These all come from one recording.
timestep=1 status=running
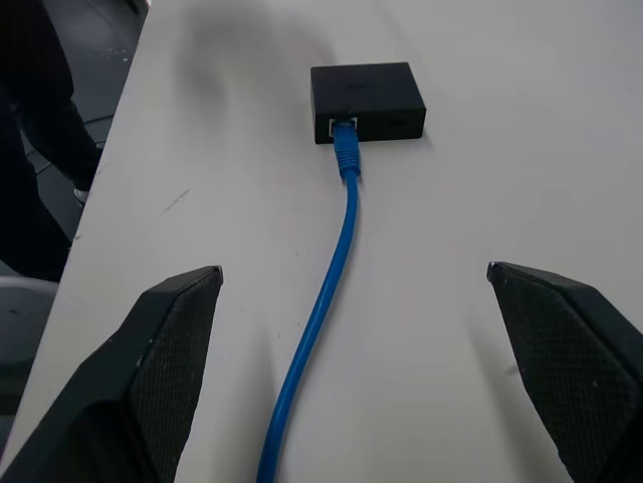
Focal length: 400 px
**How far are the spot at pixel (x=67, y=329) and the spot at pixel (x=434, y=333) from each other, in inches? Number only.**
5.3

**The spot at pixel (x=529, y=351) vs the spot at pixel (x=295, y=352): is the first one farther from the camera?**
no

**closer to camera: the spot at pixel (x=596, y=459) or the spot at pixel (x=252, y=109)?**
spot at pixel (x=596, y=459)

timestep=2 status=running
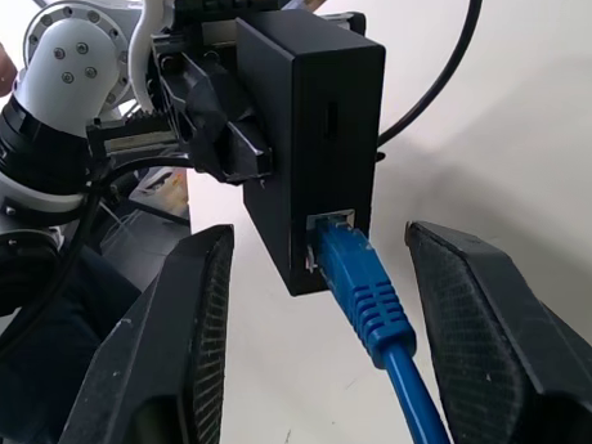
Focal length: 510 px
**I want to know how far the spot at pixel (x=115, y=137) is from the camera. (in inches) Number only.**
7.3

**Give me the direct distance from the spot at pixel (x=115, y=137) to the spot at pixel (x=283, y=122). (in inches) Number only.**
3.9

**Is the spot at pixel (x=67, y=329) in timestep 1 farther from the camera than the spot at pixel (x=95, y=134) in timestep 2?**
no

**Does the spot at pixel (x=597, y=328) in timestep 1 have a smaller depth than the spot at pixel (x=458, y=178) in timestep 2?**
yes

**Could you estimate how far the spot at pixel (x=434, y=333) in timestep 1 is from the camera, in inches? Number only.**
5.6

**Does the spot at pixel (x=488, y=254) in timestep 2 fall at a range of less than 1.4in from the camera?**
no

